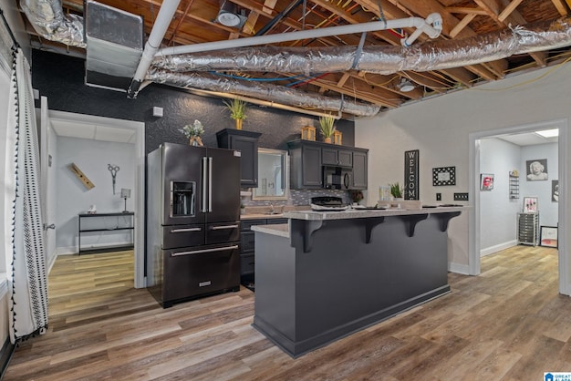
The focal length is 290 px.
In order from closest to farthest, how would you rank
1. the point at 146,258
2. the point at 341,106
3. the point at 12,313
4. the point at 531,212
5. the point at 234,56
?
the point at 12,313 → the point at 234,56 → the point at 146,258 → the point at 341,106 → the point at 531,212

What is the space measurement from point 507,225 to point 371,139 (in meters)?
3.83

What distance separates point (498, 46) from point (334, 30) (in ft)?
5.88

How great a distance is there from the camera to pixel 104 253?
242 inches

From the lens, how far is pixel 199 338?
2.52m

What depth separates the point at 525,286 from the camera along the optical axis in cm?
382

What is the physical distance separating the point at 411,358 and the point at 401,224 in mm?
1278

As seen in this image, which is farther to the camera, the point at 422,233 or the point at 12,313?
the point at 422,233

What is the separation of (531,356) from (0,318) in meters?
3.92

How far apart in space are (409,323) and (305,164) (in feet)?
9.65

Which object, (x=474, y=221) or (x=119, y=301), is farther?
(x=474, y=221)

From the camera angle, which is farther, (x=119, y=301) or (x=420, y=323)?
(x=119, y=301)

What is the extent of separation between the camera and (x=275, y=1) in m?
2.50

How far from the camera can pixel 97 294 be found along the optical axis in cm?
360

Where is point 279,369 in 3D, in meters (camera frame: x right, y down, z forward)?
(-0.04, 1.27, 2.07)

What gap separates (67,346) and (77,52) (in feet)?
10.2

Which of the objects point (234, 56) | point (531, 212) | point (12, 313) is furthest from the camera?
point (531, 212)

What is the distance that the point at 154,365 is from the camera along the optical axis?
2126 millimetres

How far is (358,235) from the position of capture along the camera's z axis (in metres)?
2.66

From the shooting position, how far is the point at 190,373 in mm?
2033

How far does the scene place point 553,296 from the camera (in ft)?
11.3

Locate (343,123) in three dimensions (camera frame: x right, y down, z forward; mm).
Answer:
(1197, -1385, 6049)

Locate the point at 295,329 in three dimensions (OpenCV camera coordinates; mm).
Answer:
(81, 1072, 2254)
